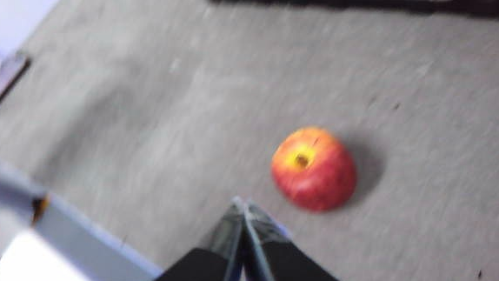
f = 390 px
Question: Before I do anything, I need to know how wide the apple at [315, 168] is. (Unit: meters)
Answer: Just about 0.075 m.

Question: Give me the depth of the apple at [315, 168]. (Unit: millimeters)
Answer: Estimated at 322 mm.

